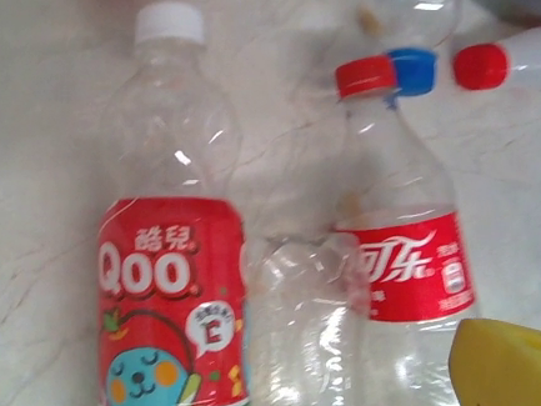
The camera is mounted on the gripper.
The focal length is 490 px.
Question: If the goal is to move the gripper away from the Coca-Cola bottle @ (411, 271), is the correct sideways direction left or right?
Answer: left

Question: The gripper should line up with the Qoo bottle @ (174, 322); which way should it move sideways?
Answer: left

